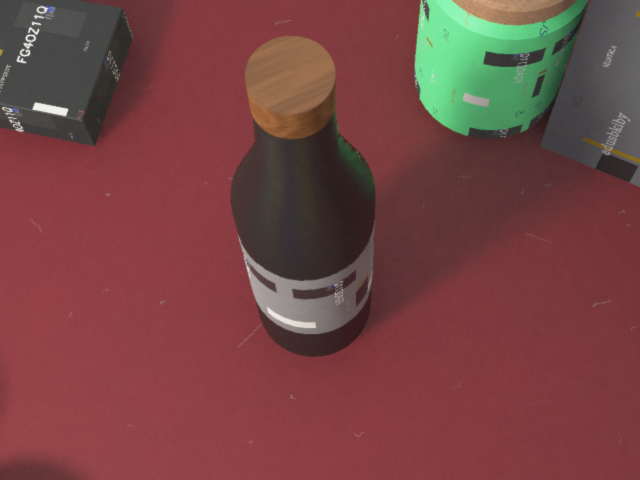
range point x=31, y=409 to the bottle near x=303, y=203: 228 mm.
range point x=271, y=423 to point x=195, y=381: 46 mm.
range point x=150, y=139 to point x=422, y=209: 160 mm.
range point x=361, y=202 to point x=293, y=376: 157 mm.
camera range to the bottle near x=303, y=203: 398 mm.
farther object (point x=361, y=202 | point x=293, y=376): Point x=293, y=376.
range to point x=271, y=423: 538 mm.
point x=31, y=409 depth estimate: 544 mm.
